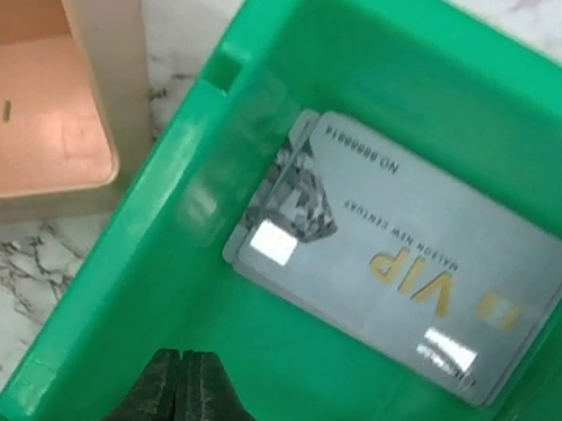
**Question:** What's the distance to the point at (461, 224) from the camera position in inches? A rough figure will do. Answer in JSON.
**Answer:** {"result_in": 8}

**Question:** Please report the distance between the lens and the point at (244, 53). Give it in inches. A rough figure will do. Answer in JSON.
**Answer:** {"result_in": 6}

**Question:** Is the point at (279, 277) more remote from the camera than the point at (196, 370)? Answer in JSON.
**Answer:** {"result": true}

